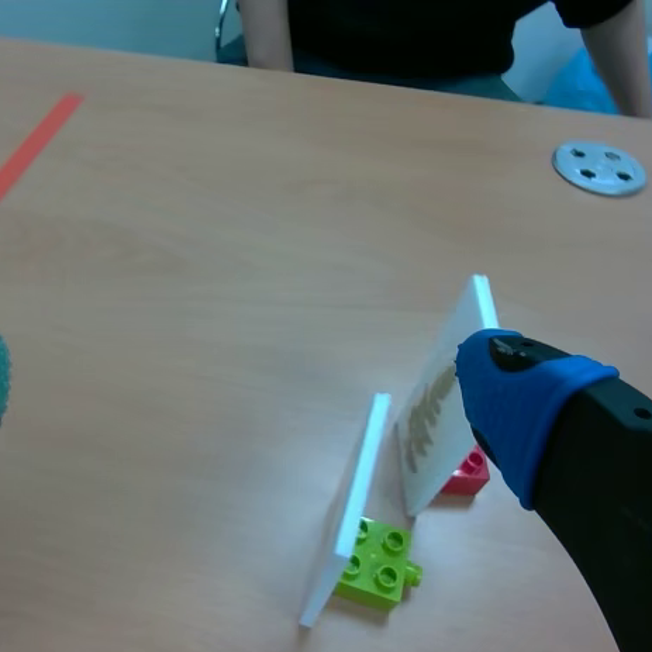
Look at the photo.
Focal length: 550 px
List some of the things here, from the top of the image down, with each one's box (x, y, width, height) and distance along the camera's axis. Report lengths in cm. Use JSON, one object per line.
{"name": "light blue round disc", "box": [552, 139, 94, 58], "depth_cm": 47.0}
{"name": "red toy block", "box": [441, 446, 49, 50], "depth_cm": 27.3}
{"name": "green toy block", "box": [334, 518, 88, 93], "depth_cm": 24.2}

